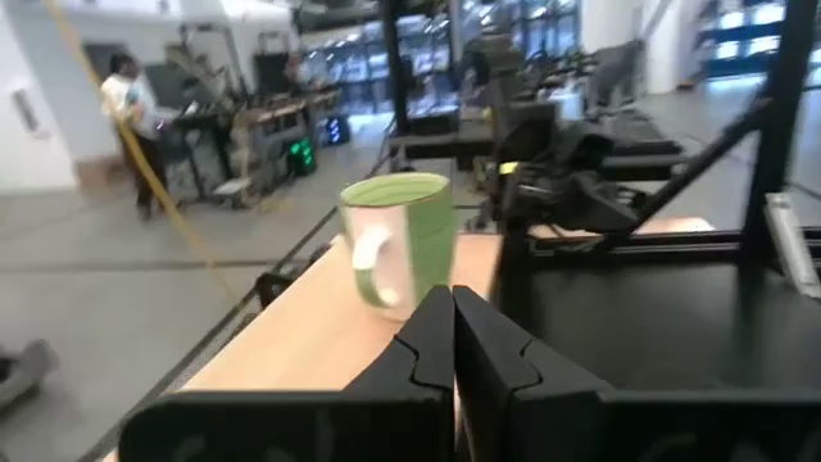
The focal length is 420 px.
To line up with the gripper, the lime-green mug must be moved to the right in this image.
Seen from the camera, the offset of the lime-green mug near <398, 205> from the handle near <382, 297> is 13 millimetres right, 70 millimetres up and 27 millimetres back.
